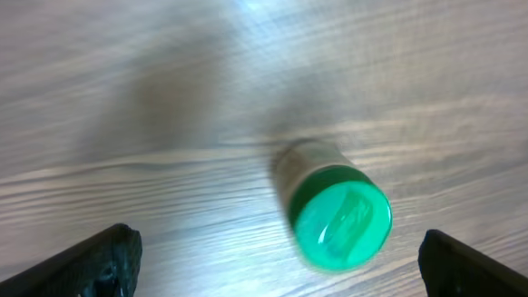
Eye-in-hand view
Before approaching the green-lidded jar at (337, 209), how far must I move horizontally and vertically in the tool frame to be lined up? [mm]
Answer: Move the gripper 38mm right and 48mm down.
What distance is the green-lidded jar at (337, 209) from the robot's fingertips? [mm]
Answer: Around 97mm, I'd say.
